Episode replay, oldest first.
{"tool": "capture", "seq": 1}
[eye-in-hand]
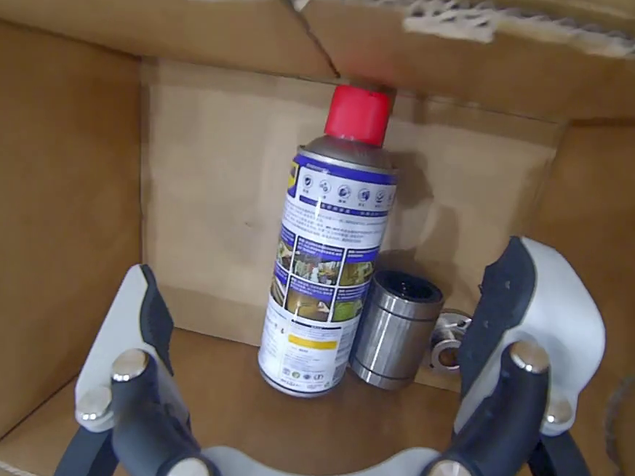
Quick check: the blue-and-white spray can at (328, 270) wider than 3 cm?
Yes

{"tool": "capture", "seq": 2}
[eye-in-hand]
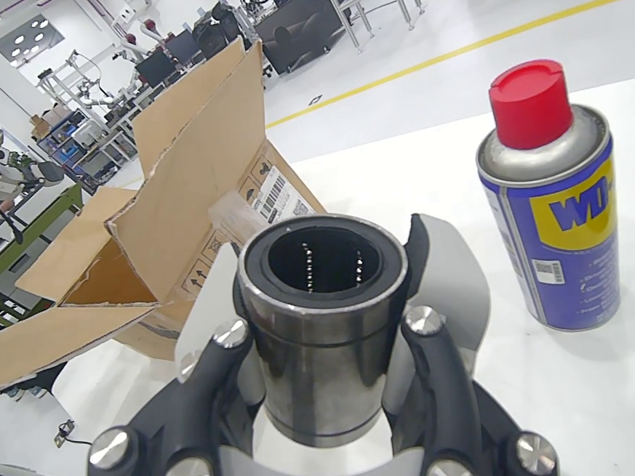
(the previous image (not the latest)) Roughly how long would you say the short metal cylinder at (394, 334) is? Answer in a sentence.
At its longest, the short metal cylinder at (394, 334) measures roughly 8.0 cm.

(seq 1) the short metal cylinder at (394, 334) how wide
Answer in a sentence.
The width of the short metal cylinder at (394, 334) is 4.7 cm.

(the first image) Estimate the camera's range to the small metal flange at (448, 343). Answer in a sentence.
The camera sees the small metal flange at (448, 343) at a depth of 25.2 cm.

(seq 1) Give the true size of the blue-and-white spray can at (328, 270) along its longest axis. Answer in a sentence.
The longest side of the blue-and-white spray can at (328, 270) is approximately 19.3 cm.

